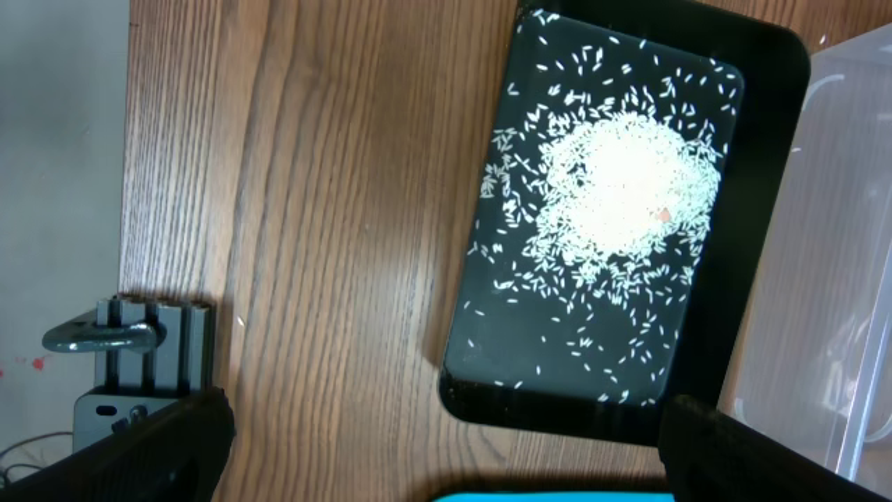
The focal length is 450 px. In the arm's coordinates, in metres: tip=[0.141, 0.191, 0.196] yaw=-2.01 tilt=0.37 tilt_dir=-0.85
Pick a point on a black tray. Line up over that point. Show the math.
Black tray: pixel (524, 381)
Going straight down, the gripper lands at: (398, 265)
Error right in the picture ≈ 0.087 m
Error up in the picture ≈ -0.082 m
Picture right, in the arm's axes = (cos(yaw), sin(yaw)) = (cos(-2.01), sin(-2.01)) = (-0.425, -0.905)
Picture up, in the arm's axes = (-sin(yaw), cos(yaw)) = (0.905, -0.425)
Move = error right × picture right + error up × picture up = 0.087 × (-0.425, -0.905) + (-0.082) × (0.905, -0.425) = (-0.111, -0.044) m
Goal = tip + move = (0.141, 0.191) + (-0.111, -0.044) = (0.030, 0.147) m
Length of the move = √((-0.111)² + (-0.044)²) = 0.119 m
Lined up to begin with (within 0.02 m)? 0.119 ≥ 0.02, so no
